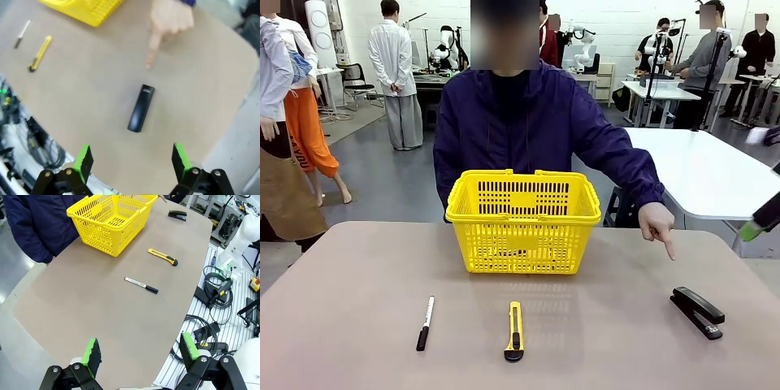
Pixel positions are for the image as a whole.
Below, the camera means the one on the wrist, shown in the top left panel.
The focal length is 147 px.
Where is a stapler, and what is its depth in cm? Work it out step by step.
Position in the image: (141, 108)
Edge pixels: (133, 131), (148, 85)
Size in pixels = sqrt((148 - 133)^2 + (131 - 85)^2) = 48 px
True size ≈ 11.1 cm
Depth = focal length * true size / size in pixels = 147 * 11.1 / 48 = 34.0 cm
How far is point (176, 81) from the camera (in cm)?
36.0
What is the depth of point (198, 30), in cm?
35.0
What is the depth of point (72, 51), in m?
0.41
